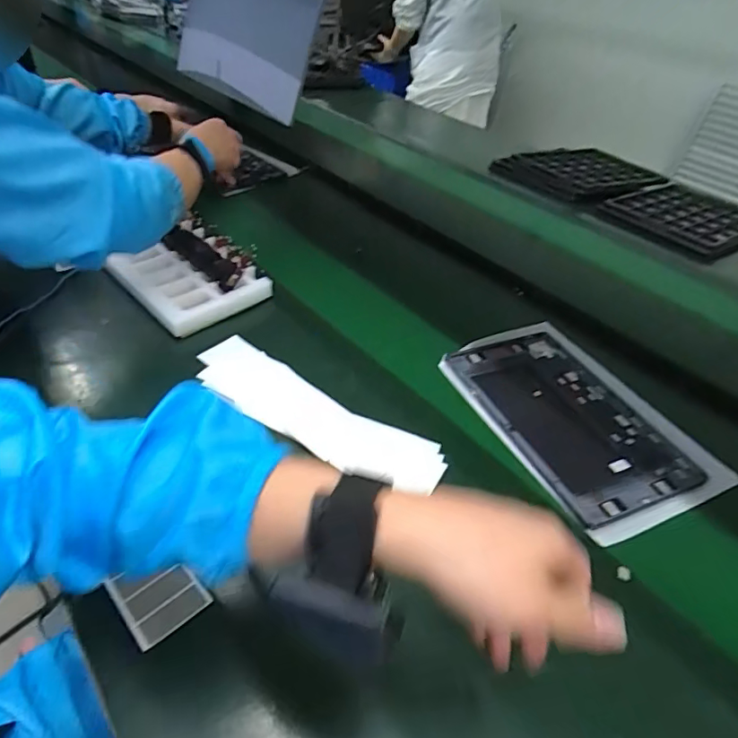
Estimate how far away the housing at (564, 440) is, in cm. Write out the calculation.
Opposite edges: (473, 347), (651, 506)
Actual size ≈ 27.6 cm
Size in the image = √((651 − 473)² + (506 − 347)²) = 239 px
Focal length ≈ 510 px
Depth = focal length × actual size ÷ size in the image = 510 × 27.6 ÷ 239 = 58.9 cm
